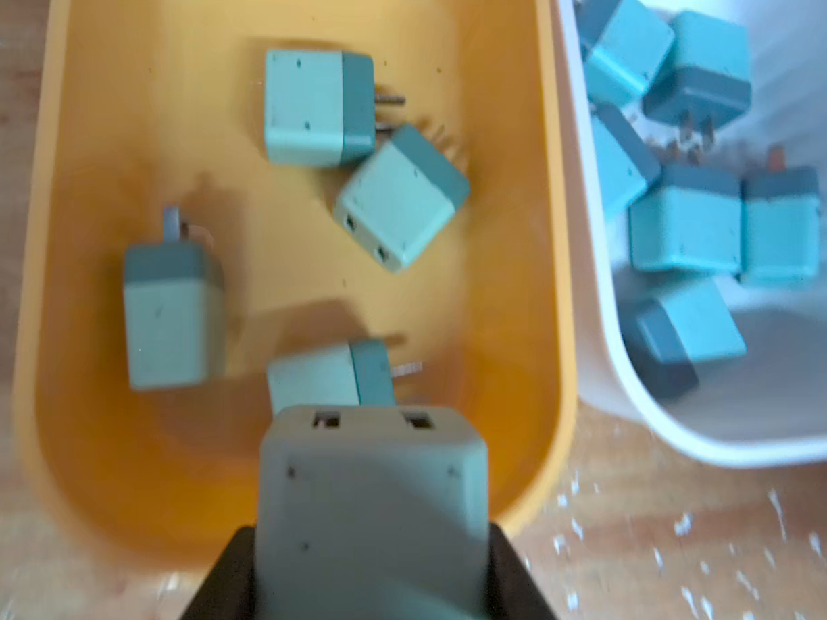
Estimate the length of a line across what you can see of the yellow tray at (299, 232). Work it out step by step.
Real size ~ 16.4 cm
Opposite edges: (28, 232), (566, 232)
Size in the image = 566 - 28 = 538 px
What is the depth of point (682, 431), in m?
0.149
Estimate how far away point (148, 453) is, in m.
0.168
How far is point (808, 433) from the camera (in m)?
0.163
